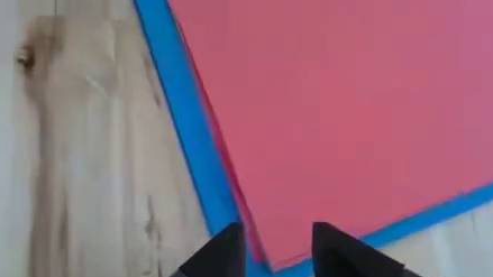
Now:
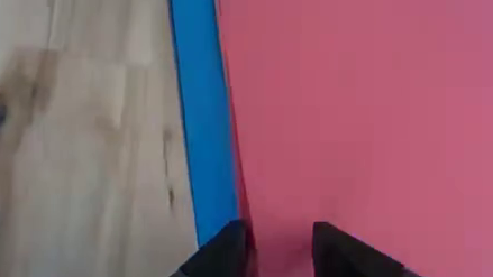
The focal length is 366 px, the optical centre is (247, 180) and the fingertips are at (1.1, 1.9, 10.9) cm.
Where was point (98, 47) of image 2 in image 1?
[90, 9]
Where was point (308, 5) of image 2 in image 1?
out of view
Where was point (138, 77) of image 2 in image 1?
[121, 29]
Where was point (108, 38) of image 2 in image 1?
[96, 4]
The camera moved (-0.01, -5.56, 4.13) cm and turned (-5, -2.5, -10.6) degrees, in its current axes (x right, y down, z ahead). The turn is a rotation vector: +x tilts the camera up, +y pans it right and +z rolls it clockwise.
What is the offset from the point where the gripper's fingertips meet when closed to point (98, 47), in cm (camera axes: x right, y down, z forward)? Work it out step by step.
Same point in image 1: (90, 9)
Lens distortion: small
With the camera's turn undone = (90, 9) rotated by (5, 2.5, 10.6) degrees = (139, -54)
Shift in y = -54 - 47 = -101 px
Pixels from centre = -54 - 180 = -234 px
Depth = (focal length * move down - pixels from centre * move ahead) / shift = (366 * (-5.56) - (-234) * 4.13) / (-101) = (-2034.96 - (-966.42)) / (-101) = -1068.54 / (-101) = 10.6 cm
Right of the camera = (x - centre x) * depth / focal length = (98 - 247) * 10.6 / 366 = -4.3 cm
Down from the camera = (y - centre y) * depth / focal length = (47 - 180) * 10.6 / 366 = -3.9 cm
Offset = (right, down, depth) - fingertips = (-4.3, -3.9, 10.6) - (1.1, 1.9, 10.9) = (-5.4, -5.8, -0.3) cm
Would the fingertips close on that exact spot? no
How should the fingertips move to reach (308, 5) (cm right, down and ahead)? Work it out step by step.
Same point in image 1: out of view, so can't triangulate
Depth ≈ 12.4 cm
Right of the camera = (x - centre x) * depth / focal length = (308 - 247) * 12.4 / 366 = 2.1 cm
Down from the camera = (y - centre y) * depth / focal length = (5 - 180) * 12.4 / 366 = -5.9 cm
Offset = (right, down, depth) - fingertips = (2.1, -5.9, 12.4) - (1.1, 1.9, 10.9) = (1.0, -7.8, 1.5) cm
Would the fingertips close on that exact spot? no
